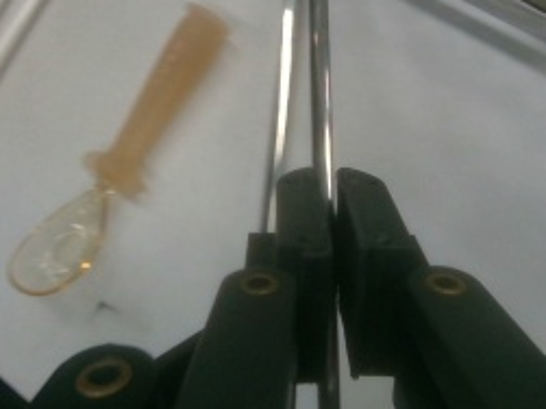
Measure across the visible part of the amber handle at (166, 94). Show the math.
True size ≈ 8.0 cm
Edges: (106, 186), (218, 18)
Size in pixels = √((218 − 106)² + (186 − 18)²) = 202 px
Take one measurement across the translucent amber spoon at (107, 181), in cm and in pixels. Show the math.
True size ≈ 13.4 cm
Edges: (28, 293), (221, 21)
Size in pixels = √((221 − 28)² + (293 − 21)²) = 334 px
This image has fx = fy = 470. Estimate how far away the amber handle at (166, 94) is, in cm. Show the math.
Distance from the camera = focal length × true size / size in pixels = 470 × 8.0 / 202 = 18.6 cm
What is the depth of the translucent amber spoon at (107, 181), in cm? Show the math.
Distance from the camera = focal length × true size / size in pixels = 470 × 13.4 / 334 = 18.9 cm
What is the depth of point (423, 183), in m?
0.181
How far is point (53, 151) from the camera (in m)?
0.202
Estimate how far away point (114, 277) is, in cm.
18.7
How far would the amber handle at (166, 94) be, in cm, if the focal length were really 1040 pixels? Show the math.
Distance from the camera = focal length × true size / size in pixels = 1040 × 8.0 / 202 = 41.2 cm
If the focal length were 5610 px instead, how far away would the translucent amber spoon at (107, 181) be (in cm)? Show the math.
Distance from the camera = focal length × true size / size in pixels = 5610 × 13.4 / 334 = 225.1 cm
